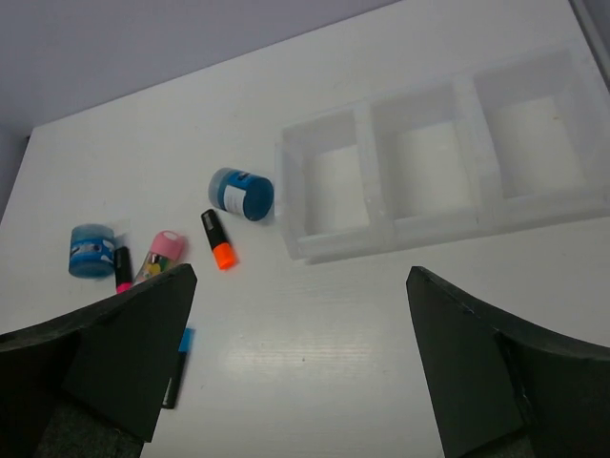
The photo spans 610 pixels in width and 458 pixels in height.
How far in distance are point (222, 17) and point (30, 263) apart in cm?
58.0

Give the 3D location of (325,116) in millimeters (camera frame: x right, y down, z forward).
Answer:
(15, -142, 485)

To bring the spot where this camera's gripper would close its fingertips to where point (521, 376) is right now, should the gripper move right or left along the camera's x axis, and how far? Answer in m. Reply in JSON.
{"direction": "right", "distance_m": 0.044}

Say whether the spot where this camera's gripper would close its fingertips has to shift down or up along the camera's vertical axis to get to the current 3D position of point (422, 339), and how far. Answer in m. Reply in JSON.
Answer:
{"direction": "down", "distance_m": 0.020}

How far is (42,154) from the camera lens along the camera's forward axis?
2.731ft

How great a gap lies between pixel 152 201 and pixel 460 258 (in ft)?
1.662

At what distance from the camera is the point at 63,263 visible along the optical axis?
2.200ft

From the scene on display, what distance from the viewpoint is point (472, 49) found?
0.532 metres

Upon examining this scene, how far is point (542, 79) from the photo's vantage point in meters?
0.429

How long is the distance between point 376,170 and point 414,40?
0.286 meters

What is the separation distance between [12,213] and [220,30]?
584 millimetres

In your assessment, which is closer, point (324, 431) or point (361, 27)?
point (324, 431)

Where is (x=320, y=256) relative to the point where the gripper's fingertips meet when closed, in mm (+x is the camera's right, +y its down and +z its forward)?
(15, 20, 345)

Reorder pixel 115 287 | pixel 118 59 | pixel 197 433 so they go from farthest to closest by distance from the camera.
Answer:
pixel 118 59 → pixel 115 287 → pixel 197 433

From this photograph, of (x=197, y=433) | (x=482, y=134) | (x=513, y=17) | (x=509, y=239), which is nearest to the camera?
(x=482, y=134)

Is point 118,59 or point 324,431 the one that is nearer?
point 324,431

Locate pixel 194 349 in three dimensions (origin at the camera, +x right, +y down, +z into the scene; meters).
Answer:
(-0.163, 0.169, 0.511)

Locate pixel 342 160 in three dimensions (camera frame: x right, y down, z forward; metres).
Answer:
(0.042, -0.094, 0.537)

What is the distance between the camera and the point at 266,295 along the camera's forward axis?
1.651 feet

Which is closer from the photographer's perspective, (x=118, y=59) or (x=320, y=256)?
(x=320, y=256)

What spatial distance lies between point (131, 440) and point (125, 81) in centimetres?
84.3

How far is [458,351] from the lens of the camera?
96 millimetres

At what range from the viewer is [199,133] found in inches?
26.36

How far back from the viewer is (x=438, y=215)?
1.358 ft

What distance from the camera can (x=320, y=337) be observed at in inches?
17.95

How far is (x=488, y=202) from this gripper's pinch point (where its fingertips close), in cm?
31.3

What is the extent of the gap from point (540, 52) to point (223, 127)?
0.477 meters
